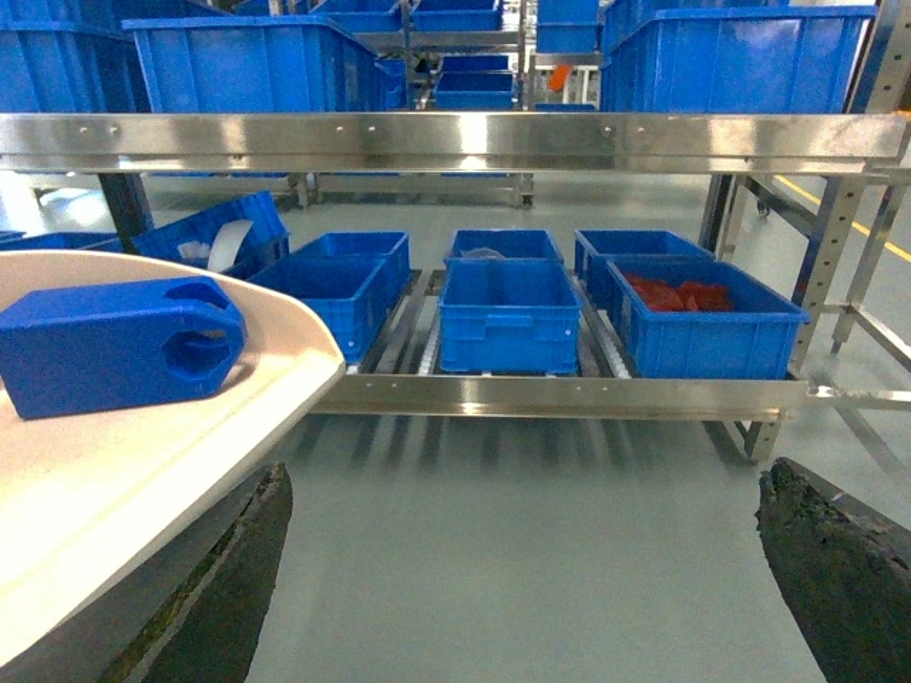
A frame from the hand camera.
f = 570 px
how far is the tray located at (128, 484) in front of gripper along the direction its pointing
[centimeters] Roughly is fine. 9
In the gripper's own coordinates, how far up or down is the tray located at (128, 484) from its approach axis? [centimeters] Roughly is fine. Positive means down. 8
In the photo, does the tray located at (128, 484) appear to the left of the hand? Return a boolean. true
